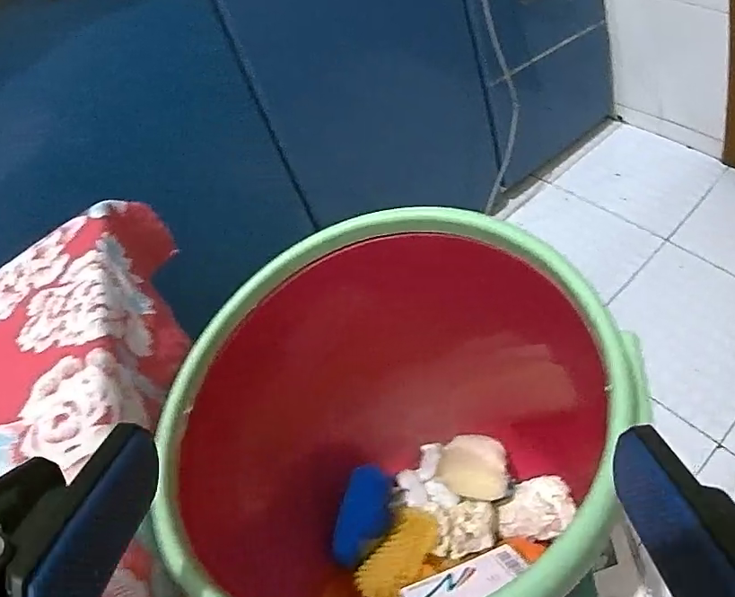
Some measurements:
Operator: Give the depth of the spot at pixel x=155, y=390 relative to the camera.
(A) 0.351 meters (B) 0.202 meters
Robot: (A)
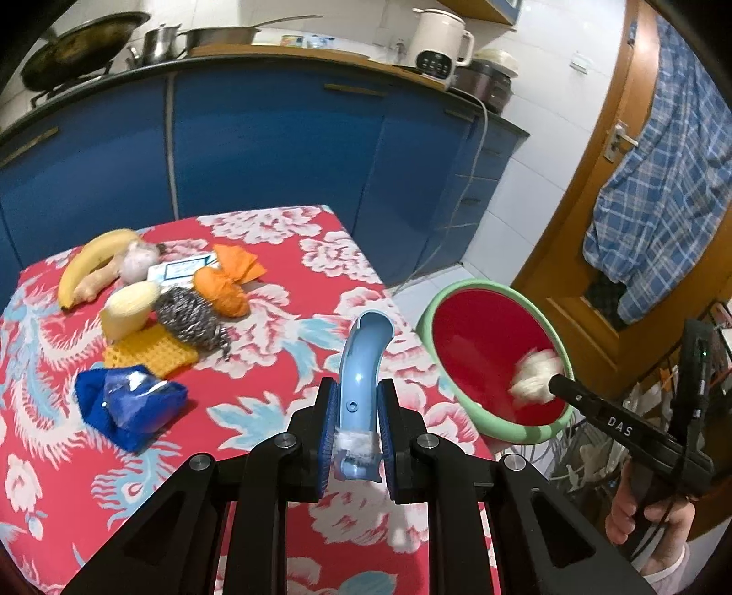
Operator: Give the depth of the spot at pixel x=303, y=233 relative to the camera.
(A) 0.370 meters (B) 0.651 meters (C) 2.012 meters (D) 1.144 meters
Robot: (A)
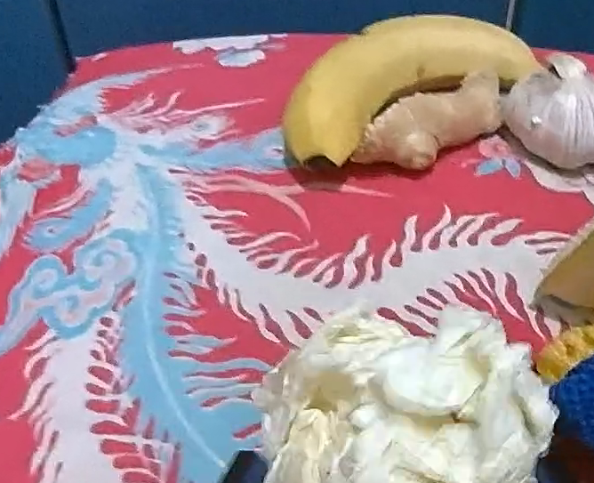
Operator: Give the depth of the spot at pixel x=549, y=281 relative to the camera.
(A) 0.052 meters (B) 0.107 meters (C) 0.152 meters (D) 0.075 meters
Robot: (C)
